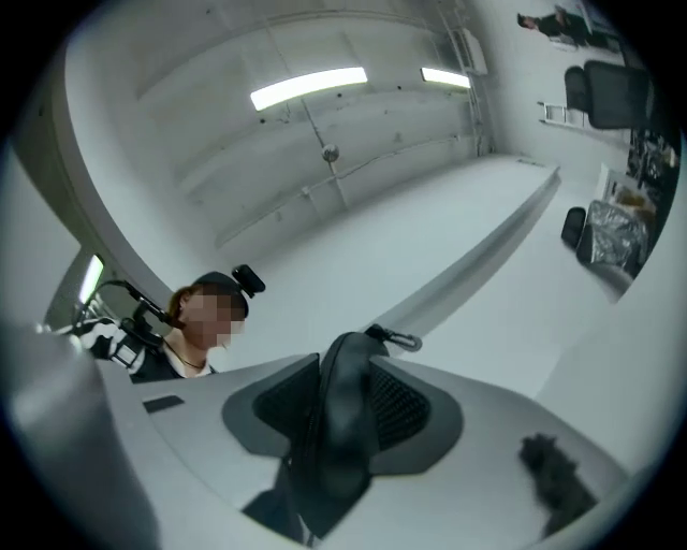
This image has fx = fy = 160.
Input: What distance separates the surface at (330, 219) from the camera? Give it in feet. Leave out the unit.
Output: 6.5
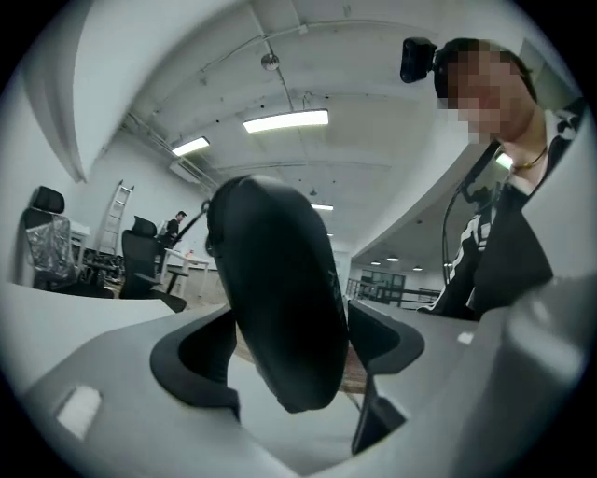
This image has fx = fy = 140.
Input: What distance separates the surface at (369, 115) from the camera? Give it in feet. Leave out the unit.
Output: 5.0
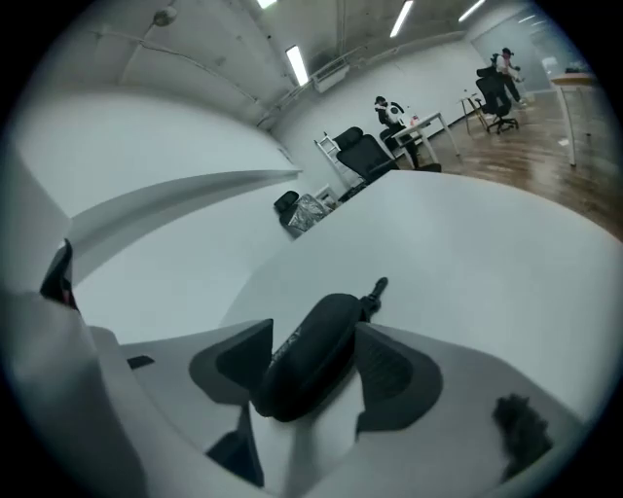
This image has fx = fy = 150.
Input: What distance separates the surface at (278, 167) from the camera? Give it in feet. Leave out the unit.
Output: 7.3
